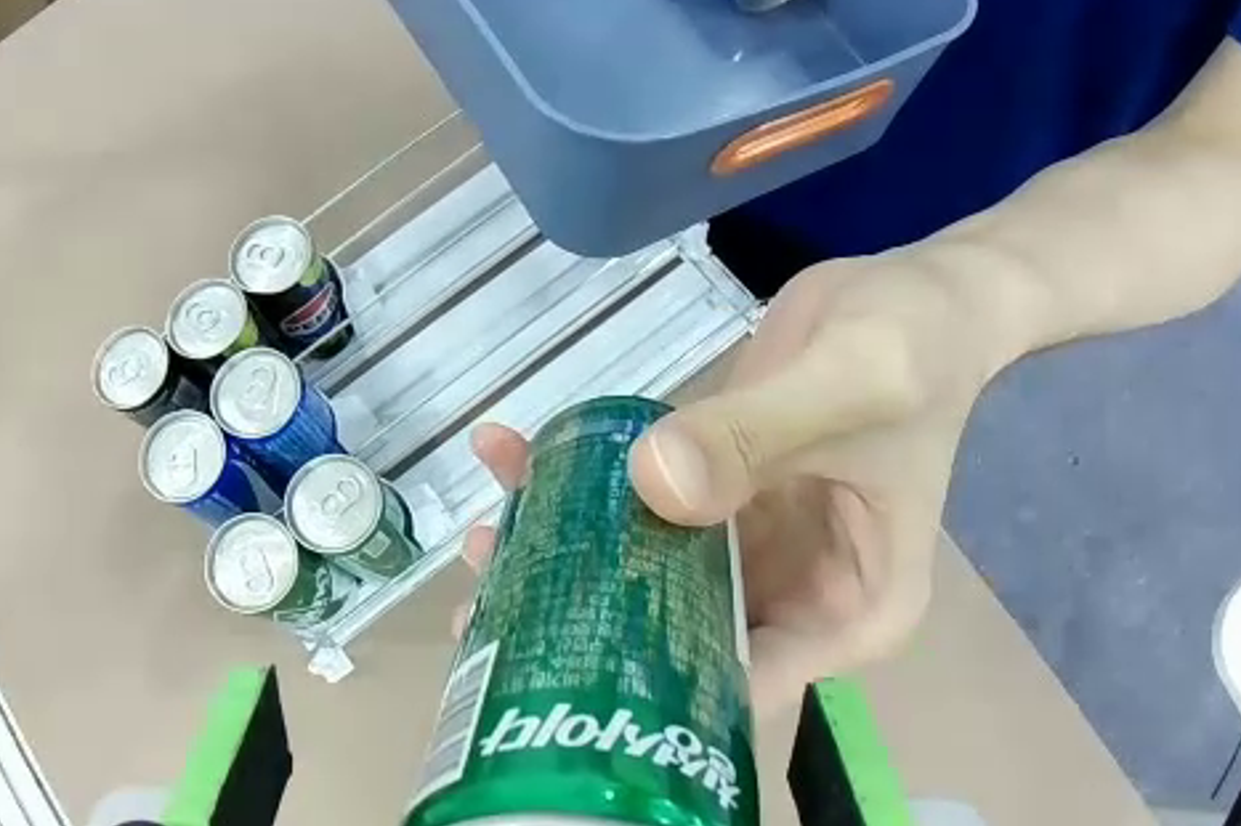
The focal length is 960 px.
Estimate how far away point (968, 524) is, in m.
1.474
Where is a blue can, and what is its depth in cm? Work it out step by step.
Position in the image: (269, 407)
Edge pixels: (239, 444), (309, 387)
Size in the image = sqrt((309 - 239)^2 + (444 - 387)^2) = 90 px
Actual size ≈ 4.9 cm
Depth = focal length * actual size / size in the image = 960 * 4.9 / 90 = 52.3 cm
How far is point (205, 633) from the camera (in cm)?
61.2
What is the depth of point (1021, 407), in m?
1.515
